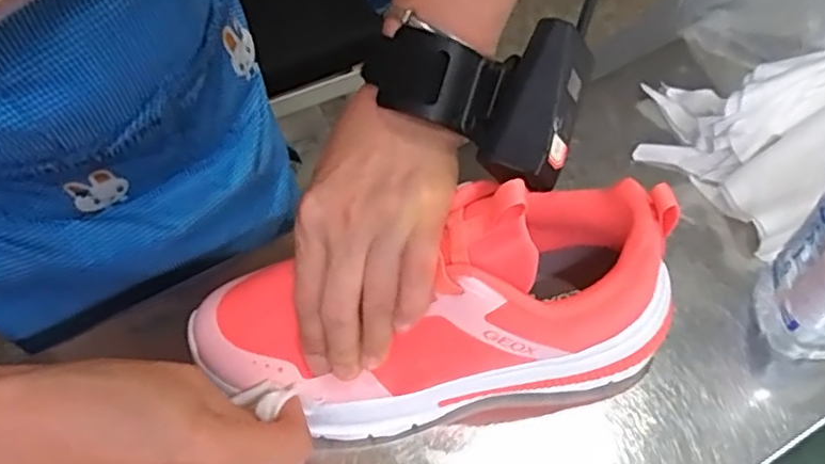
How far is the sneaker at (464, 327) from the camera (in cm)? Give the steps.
Edges: (187, 342), (675, 227)
Physical size across the view ≈ 24.2 cm
Size in pixels = √((675 - 187)² + (342 - 227)²) = 501 px
Focal length ≈ 650 px
Depth = focal length × physical size / size in pixels = 650 × 24.2 / 501 = 31.4 cm
